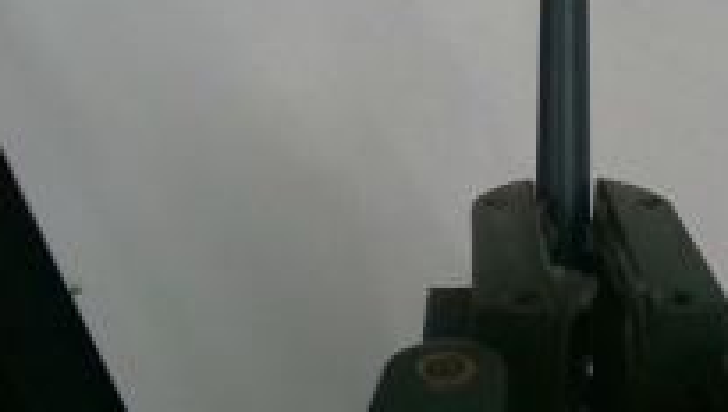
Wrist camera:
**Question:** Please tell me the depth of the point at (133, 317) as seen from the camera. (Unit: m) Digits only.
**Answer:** 0.223

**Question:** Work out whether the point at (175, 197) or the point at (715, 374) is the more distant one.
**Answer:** point at (175, 197)

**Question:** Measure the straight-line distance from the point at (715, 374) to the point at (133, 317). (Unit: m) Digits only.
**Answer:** 0.182

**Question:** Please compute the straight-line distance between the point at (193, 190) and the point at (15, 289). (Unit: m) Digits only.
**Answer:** 0.097

